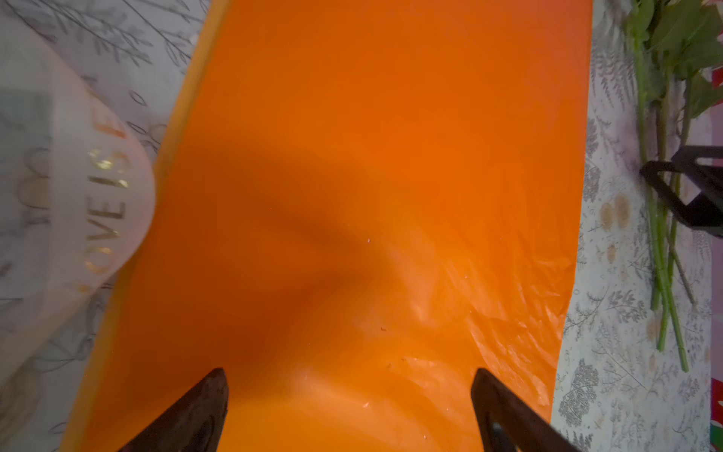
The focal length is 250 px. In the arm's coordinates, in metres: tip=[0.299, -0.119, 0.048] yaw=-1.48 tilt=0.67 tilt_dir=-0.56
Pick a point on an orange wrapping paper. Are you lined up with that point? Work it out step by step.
Orange wrapping paper: at (355, 262)
Spot straight below the gripper: (315, 346)
Gap right in the image ≈ 0.022 m
Gap up in the image ≈ 0.039 m
Image right, in the arm's axes = (cos(yaw), sin(yaw)) = (cos(-1.48), sin(-1.48)) = (0.091, -0.996)
Image up, in the arm's axes = (-sin(yaw), cos(yaw)) = (0.996, 0.091)
Move = gap right * image right + gap up * image up = 0.022 * (0.091, -0.996) + 0.039 * (0.996, 0.091) = (0.041, -0.018) m
Goal = tip + move = (0.299, -0.119) + (0.041, -0.018) = (0.340, -0.137) m
Length of the move = sqrt(0.041^2 + (-0.018)^2) = 0.045 m
Lined up (within 0.02 m)? 0.045 >= 0.02, so no
